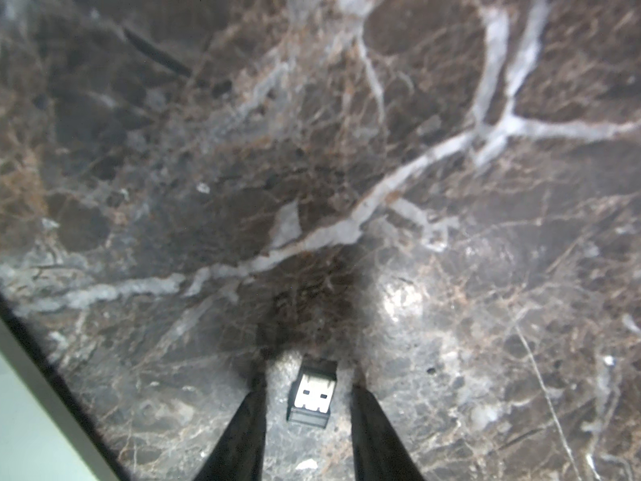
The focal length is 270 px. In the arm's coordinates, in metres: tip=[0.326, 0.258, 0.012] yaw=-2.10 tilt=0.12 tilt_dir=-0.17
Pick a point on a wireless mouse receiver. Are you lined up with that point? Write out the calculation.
Wireless mouse receiver: pixel (311, 395)
Where the gripper would land: (307, 401)
Error right in the picture ≈ 0.001 m
Error up in the picture ≈ 0.006 m
Picture right, in the arm's axes = (cos(yaw), sin(yaw)) = (cos(-2.10), sin(-2.10)) = (-0.505, -0.863)
Picture up, in the arm's axes = (-sin(yaw), cos(yaw)) = (0.863, -0.505)
Move = error right × picture right + error up × picture up = 0.001 × (-0.505, -0.863) + 0.006 × (0.863, -0.505) = (0.005, -0.004) m
Target = tip + move = (0.326, 0.258) + (0.005, -0.004) = (0.331, 0.254) m
Distance to move = √(0.005² + (-0.004)²) = 0.006 m
Lined up (within 0.02 m)? 0.006 < 0.02, so yes
